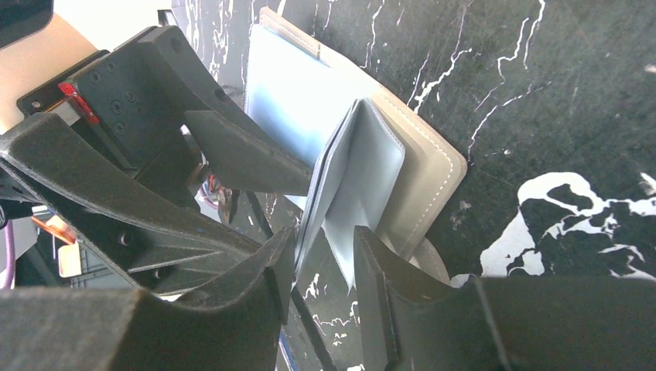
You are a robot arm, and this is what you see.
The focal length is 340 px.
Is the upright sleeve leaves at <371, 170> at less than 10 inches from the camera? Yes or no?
Yes.
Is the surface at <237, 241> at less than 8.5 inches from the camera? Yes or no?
Yes.
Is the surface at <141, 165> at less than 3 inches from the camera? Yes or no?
No.
